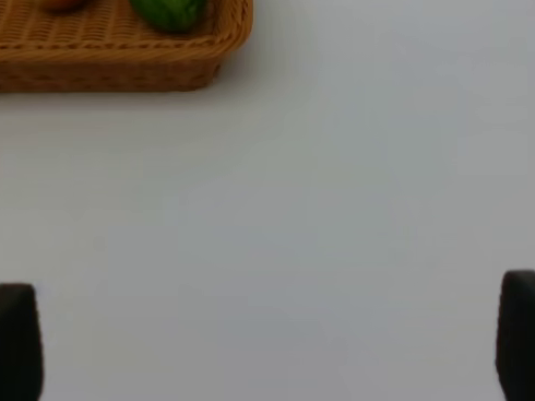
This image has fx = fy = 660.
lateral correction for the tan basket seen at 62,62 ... Left.
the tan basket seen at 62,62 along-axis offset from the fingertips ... 37.7 cm.
